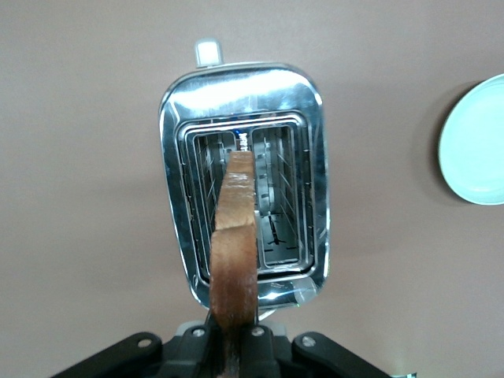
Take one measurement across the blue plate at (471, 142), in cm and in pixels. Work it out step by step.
Physical size ≈ 17.2 cm
Edge pixels: (471, 90), (471, 201)
Size in the image = 201 - 90 = 111 px
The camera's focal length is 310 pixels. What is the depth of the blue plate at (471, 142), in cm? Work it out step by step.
Distance = focal length × physical size / size in the image = 310 × 17.2 / 111 = 48.0 cm
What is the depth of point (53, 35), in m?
0.400
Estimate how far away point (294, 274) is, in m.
0.316
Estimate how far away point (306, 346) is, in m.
0.106
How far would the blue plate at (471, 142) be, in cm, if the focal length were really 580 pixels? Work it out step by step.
Distance = focal length × physical size / size in the image = 580 × 17.2 / 111 = 89.9 cm
